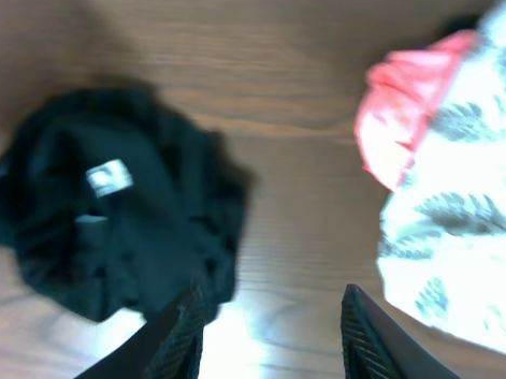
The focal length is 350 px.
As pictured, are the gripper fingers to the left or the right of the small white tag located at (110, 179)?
Right.
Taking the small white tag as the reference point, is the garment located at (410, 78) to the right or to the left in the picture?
Right.
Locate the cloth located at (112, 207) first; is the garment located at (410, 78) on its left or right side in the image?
Right.
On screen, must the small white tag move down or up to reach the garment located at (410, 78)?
Up.
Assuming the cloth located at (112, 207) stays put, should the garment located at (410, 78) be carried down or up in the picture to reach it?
Down.
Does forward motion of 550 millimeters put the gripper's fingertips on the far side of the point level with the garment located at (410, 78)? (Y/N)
Y.
